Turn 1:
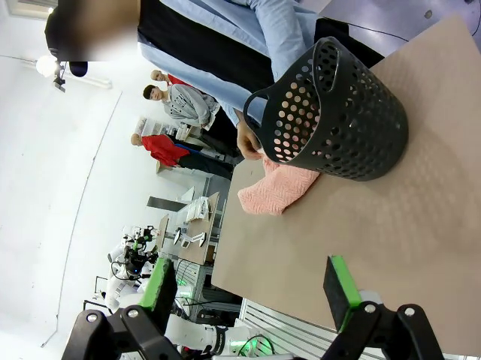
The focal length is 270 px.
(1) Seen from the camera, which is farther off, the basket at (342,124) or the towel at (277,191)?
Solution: The towel
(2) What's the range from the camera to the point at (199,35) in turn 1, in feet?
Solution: 2.2 ft
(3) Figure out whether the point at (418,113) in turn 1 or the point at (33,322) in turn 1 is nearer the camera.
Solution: The point at (418,113) in turn 1
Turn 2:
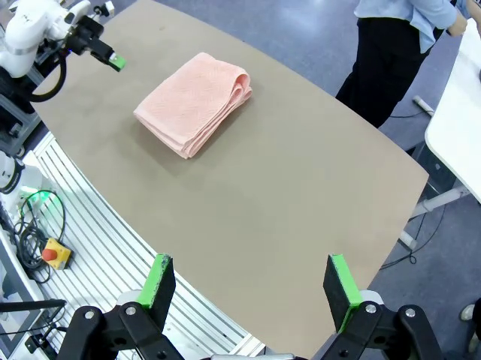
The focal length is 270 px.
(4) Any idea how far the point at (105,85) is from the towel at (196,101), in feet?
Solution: 1.1 ft
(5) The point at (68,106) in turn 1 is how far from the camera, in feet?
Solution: 14.3 ft
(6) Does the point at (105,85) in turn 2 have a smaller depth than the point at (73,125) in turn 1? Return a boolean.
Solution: True
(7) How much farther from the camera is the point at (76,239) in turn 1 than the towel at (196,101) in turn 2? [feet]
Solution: 11.4 ft
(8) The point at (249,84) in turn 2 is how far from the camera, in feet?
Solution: 2.2 ft
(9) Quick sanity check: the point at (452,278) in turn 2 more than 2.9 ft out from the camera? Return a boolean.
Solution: True
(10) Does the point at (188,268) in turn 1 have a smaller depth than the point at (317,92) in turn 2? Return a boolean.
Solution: False
